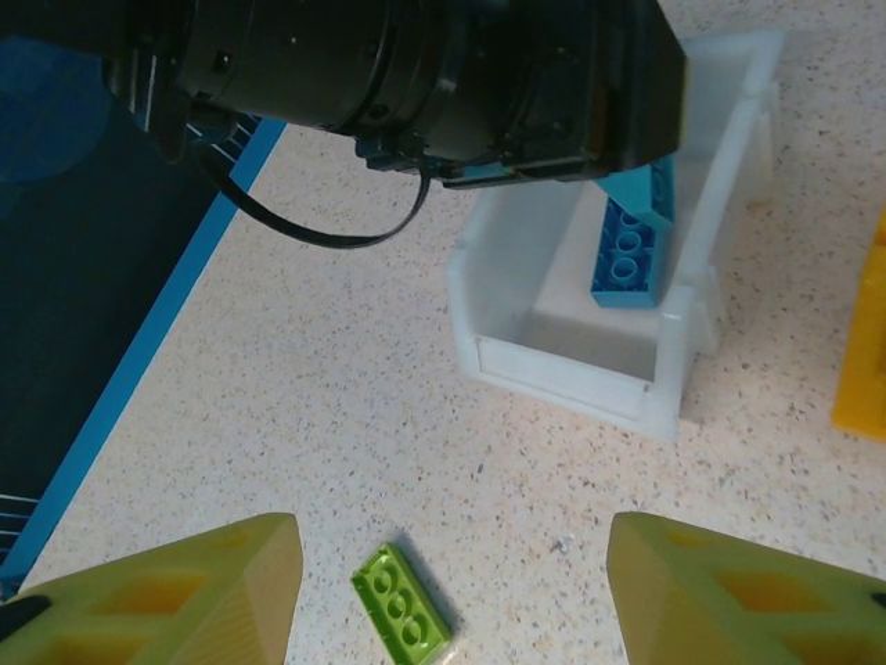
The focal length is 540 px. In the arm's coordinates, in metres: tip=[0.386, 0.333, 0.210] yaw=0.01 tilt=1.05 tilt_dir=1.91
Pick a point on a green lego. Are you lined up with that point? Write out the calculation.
Green lego: at (400, 617)
Going straight down, the gripper lands at: (667, 597)
Offset right in the picture ≈ -0.135 m
Offset up in the picture ≈ -0.005 m
Picture right, in the arm's axes = (cos(yaw), sin(yaw)) = (cos(0.01), sin(0.01)) = (1.000, 0.010)
Picture up, in the arm's axes = (-sin(yaw), cos(yaw)) = (-0.010, 1.000)
Move = offset right × picture right + offset up × picture up = -0.135 × (1.000, 0.010) + (-0.005) × (-0.010, 1.000) = (-0.135, -0.006) m
New position = tip + move = (0.386, 0.333) + (-0.135, -0.006) = (0.251, 0.327) m
Distance to move = √((-0.135)² + (-0.006)²) = 0.135 m
Lined up (within 0.02 m)? 0.135 ≥ 0.02, so no
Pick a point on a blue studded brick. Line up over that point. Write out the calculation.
Blue studded brick: at (630, 258)
Going straight down, the gripper lands at: (667, 597)
Offset right in the picture ≈ 0.018 m, after correcting for the viewing angle (in raw pixels, the point is left of the landing spot)
Offset up in the picture ≈ 0.161 m
Picture right, in the arm's axes = (cos(yaw), sin(yaw)) = (cos(0.01), sin(0.01)) = (1.000, 0.010)
Picture up, in the arm's axes = (-sin(yaw), cos(yaw)) = (-0.010, 1.000)
Move = offset right × picture right + offset up × picture up = 0.018 × (1.000, 0.010) + 0.161 × (-0.010, 1.000) = (0.016, 0.161) m
New position = tip + move = (0.386, 0.333) + (0.016, 0.161) = (0.402, 0.494) m
Distance to move = √(0.016² + 0.161²) = 0.162 m
Lined up to begin with (within 0.02 m)? 0.162 ≥ 0.02, so no
